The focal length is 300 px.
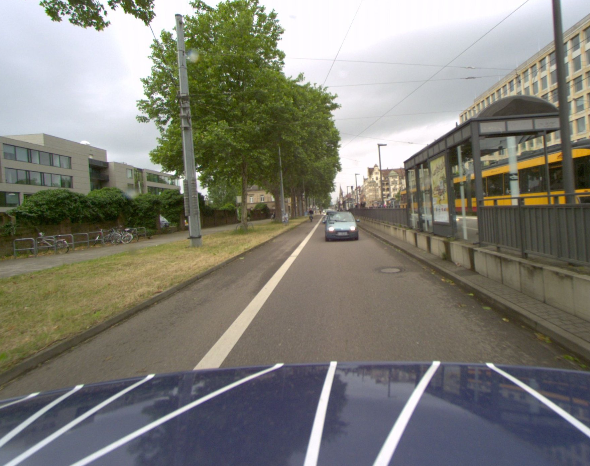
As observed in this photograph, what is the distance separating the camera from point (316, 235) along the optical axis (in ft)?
63.8

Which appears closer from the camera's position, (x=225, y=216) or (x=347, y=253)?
(x=347, y=253)

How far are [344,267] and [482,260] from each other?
3.86m

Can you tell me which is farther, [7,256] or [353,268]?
[7,256]

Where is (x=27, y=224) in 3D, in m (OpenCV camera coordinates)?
(-13.34, -0.51, 17.49)

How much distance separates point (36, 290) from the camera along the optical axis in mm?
8356

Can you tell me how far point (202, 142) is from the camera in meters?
16.7

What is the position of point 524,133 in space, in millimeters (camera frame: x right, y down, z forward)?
(4500, -1931, 5246)

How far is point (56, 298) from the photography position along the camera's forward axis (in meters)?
7.23

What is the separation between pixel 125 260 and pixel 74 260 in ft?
10.2

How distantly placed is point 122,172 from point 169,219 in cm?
5652

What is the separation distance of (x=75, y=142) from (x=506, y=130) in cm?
8610

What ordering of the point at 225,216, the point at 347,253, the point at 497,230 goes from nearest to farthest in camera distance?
the point at 497,230 < the point at 347,253 < the point at 225,216

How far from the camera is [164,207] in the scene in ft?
106

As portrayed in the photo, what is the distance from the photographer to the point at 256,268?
9422mm

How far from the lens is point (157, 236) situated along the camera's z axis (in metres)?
27.4

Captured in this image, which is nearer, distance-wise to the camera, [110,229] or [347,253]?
[347,253]

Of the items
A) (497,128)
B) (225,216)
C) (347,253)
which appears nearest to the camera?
(497,128)

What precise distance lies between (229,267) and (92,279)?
3.55 meters

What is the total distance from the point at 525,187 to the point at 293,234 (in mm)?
14398

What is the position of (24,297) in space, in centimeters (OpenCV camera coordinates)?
(-577, 136, 763)

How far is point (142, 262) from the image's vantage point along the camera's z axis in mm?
11819

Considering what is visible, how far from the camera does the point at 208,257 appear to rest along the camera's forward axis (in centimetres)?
1178
